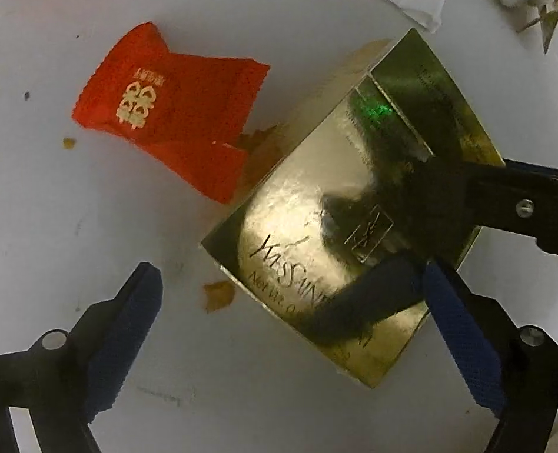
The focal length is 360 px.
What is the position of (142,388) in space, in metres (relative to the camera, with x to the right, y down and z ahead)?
(-0.053, 0.065, 0.126)

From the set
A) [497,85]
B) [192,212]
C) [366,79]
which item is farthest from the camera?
[497,85]

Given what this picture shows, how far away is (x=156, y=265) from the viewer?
0.414 ft

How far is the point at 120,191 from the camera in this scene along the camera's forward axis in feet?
0.399

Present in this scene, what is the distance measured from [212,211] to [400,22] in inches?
5.07

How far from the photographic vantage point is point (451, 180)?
0.327ft

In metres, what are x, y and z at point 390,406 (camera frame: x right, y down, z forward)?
(0.053, 0.090, 0.157)

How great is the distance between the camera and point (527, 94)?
182mm

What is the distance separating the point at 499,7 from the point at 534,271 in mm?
176

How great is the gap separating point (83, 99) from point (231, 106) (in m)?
0.057

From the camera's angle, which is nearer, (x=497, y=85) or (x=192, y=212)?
(x=192, y=212)

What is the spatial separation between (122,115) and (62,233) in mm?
51

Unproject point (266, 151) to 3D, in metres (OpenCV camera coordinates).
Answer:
(-0.004, -0.025, 0.118)

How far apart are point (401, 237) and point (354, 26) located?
100 mm

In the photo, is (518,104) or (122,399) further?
(518,104)

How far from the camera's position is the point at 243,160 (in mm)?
100

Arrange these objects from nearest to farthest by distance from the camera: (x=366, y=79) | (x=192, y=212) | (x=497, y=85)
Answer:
(x=366, y=79), (x=192, y=212), (x=497, y=85)

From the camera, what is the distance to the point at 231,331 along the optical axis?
0.442 feet

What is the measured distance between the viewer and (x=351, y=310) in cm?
10.9

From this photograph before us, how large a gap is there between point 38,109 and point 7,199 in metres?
0.036

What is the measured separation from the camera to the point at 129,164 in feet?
0.400

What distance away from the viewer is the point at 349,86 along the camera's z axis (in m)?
0.106

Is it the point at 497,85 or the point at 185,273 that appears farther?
the point at 497,85
